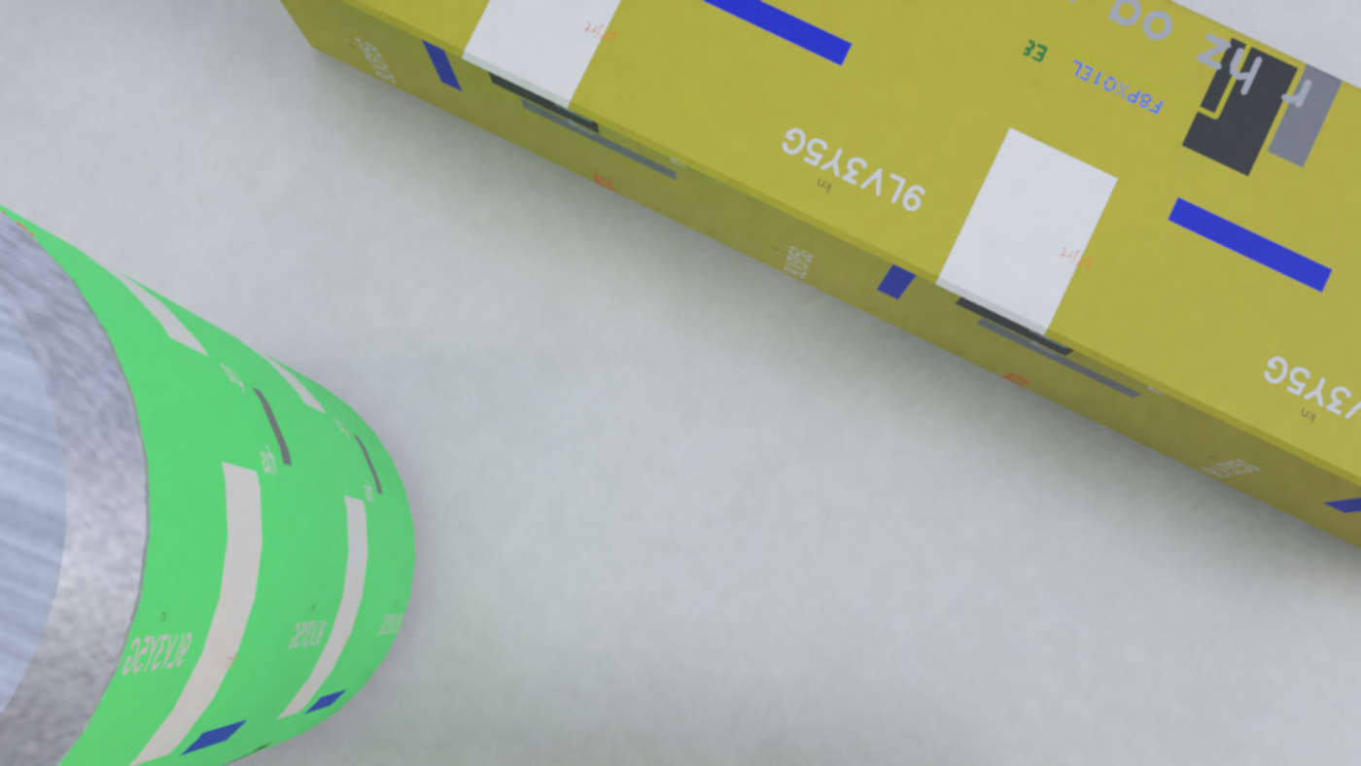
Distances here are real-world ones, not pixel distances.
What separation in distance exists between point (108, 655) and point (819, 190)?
118 mm

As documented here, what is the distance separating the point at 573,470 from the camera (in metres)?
0.254

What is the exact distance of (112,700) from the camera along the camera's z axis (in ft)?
0.412

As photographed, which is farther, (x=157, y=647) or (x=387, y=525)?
(x=387, y=525)

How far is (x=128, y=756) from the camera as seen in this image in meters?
0.141

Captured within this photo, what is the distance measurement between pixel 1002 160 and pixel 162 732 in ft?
0.397

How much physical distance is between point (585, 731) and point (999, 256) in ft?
0.284

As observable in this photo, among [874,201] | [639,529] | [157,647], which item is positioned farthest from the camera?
[639,529]

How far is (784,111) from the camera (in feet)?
0.722

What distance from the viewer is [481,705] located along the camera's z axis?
251 mm

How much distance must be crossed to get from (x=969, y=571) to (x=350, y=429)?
0.087m

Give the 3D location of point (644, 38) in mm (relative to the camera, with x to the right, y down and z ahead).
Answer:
(-4, -41, 221)

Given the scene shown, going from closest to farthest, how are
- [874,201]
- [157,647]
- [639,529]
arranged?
[157,647]
[874,201]
[639,529]

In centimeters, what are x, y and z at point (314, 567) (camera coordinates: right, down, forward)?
(-3.6, 1.8, 18.1)

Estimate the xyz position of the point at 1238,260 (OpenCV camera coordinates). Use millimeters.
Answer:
(66, -15, 218)

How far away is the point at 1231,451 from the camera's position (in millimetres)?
231

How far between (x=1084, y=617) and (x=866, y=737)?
34mm

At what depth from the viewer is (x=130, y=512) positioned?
123 millimetres

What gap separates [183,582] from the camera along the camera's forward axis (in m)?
0.134

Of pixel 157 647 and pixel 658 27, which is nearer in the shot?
pixel 157 647

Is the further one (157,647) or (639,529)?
(639,529)

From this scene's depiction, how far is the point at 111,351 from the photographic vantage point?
0.410 feet

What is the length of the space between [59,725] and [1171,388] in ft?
0.456
